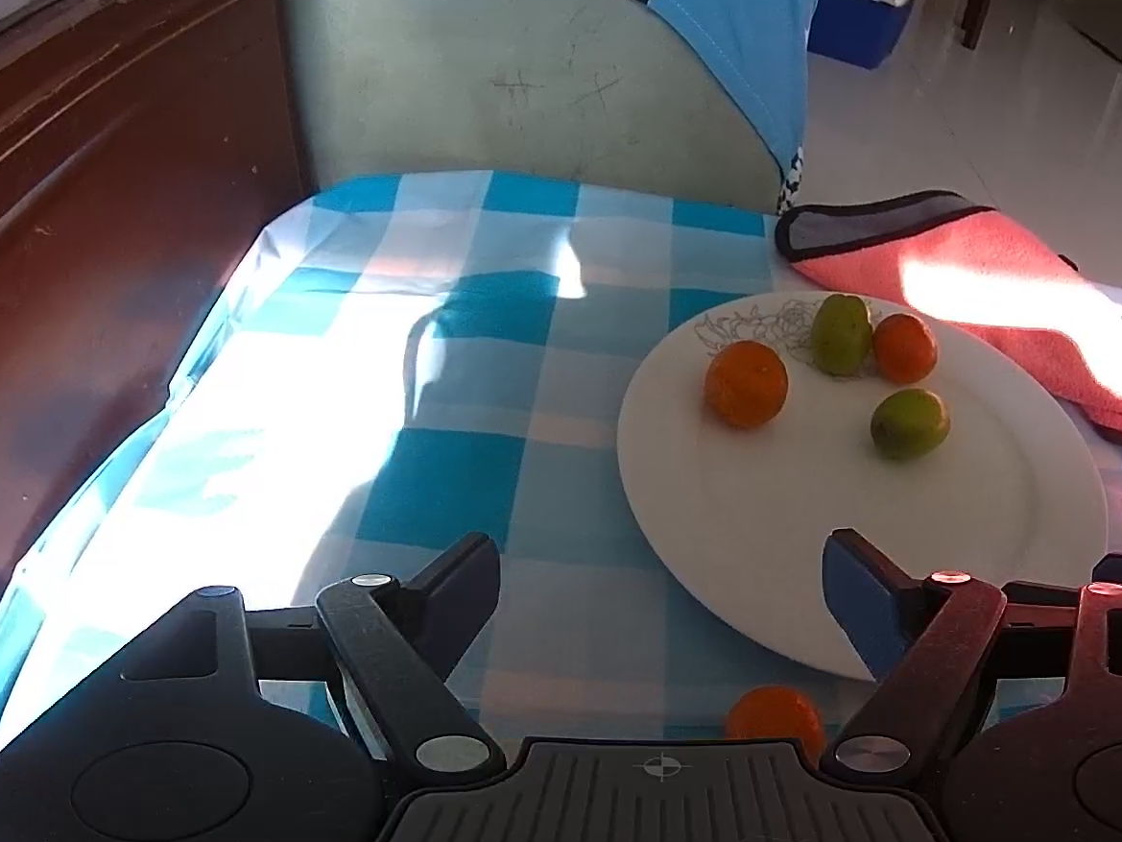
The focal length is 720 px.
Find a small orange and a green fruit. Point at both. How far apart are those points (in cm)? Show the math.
Small orange: at (746, 378), depth ≈ 27.4 cm
Green fruit: at (911, 421), depth ≈ 27.2 cm
Difference in the image plane ≈ 6.8 cm
Depth difference = 27.4 - 27.2 = 0.2 cm
Distance = √(difference in the image plane² + depth difference²) = √(6.8² + 0.2²) = 6.8 cm
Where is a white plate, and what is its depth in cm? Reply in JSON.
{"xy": [735, 508], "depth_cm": 25.5}
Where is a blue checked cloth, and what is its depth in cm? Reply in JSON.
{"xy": [415, 365], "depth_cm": 30.6}
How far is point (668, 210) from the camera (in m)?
0.41
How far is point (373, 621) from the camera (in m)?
0.09
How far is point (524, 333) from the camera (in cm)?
32.6
